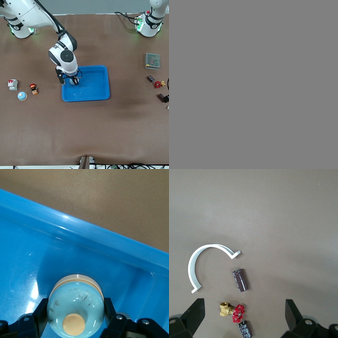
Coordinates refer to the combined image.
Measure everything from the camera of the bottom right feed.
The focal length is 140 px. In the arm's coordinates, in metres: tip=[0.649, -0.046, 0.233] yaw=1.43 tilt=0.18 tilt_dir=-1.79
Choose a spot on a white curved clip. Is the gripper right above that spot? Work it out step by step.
White curved clip: pixel (192, 264)
Where the gripper would land: (264, 269)
Error right in the image: about -0.223 m
Error up in the image: about 0.017 m
Image right, in the arm's axes = (cos(yaw), sin(yaw)) = (cos(1.43), sin(1.43)) = (0.140, 0.990)
Image up, in the arm's axes = (-sin(yaw), cos(yaw)) = (-0.990, 0.140)
Move = error right * image right + error up * image up = -0.223 * (0.140, 0.990) + 0.017 * (-0.990, 0.140) = (-0.048, -0.218) m
Target = tip + move = (0.649, -0.046) + (-0.048, -0.218) = (0.601, -0.264) m
Distance to move = sqrt((-0.048)^2 + (-0.218)^2) = 0.223 m
Lined up (within 0.02 m)? 0.223 >= 0.02, so no
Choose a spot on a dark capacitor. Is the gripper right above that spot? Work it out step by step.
Dark capacitor: pixel (240, 280)
Where the gripper would land: (264, 269)
Error right in the image: about -0.067 m
Error up in the image: about -0.026 m
Image right, in the arm's axes = (cos(yaw), sin(yaw)) = (cos(1.43), sin(1.43)) = (0.140, 0.990)
Image up, in the arm's axes = (-sin(yaw), cos(yaw)) = (-0.990, 0.140)
Move = error right * image right + error up * image up = -0.067 * (0.140, 0.990) + (-0.026) * (-0.990, 0.140) = (0.016, -0.070) m
Target = tip + move = (0.649, -0.046) + (0.016, -0.070) = (0.665, -0.116) m
Distance to move = sqrt(0.016^2 + (-0.070)^2) = 0.072 m
Lined up (within 0.02 m)? 0.072 >= 0.02, so no
